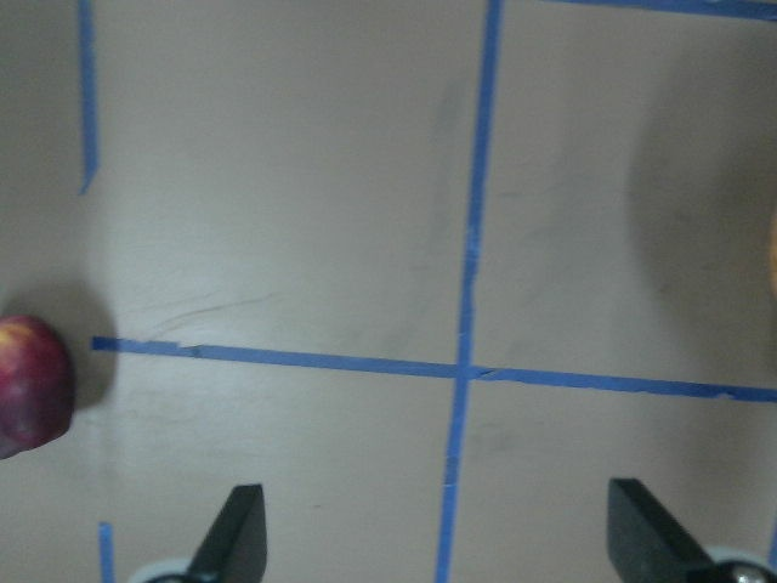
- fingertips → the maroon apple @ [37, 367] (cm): 29.0
